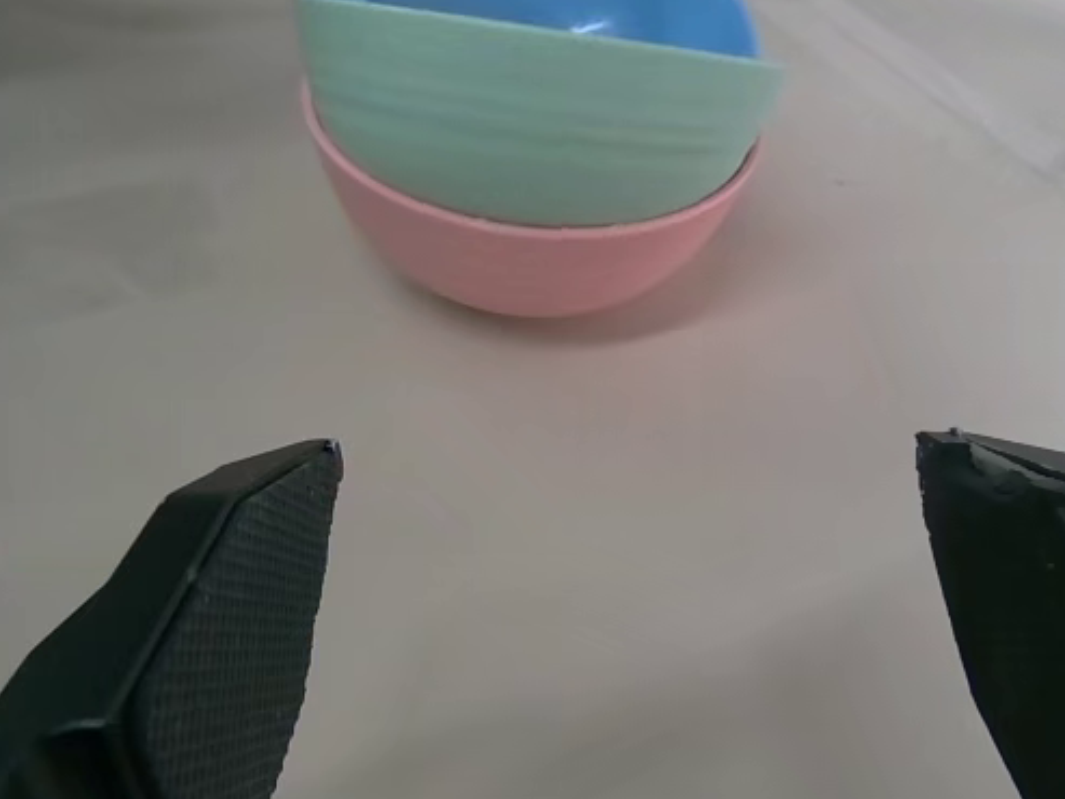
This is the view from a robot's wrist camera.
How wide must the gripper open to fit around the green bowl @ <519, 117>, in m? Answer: 0.045 m
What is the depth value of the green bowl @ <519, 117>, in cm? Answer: 18.6 cm
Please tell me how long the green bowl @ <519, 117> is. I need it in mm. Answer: 107 mm
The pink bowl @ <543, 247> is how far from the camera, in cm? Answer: 20.6 cm
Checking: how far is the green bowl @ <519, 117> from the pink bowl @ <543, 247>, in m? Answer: 0.033 m
